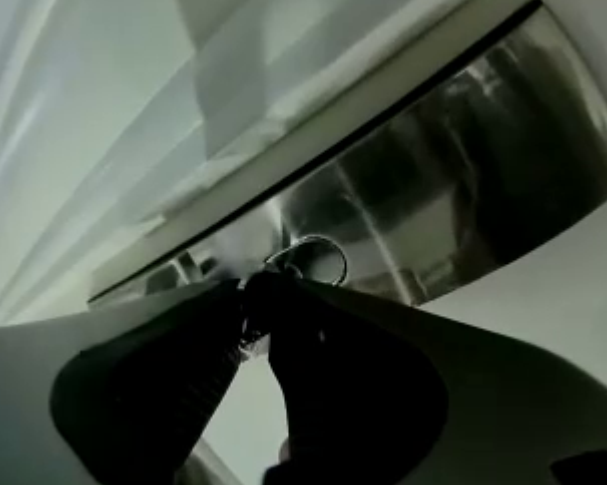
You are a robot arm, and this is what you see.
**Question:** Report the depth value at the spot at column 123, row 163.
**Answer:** 113 millimetres

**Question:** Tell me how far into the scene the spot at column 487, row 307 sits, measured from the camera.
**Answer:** 126 millimetres

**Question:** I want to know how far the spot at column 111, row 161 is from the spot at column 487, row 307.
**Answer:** 172 millimetres

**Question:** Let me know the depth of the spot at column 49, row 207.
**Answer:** 144 millimetres

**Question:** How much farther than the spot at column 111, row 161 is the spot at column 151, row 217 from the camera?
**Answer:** 21 millimetres

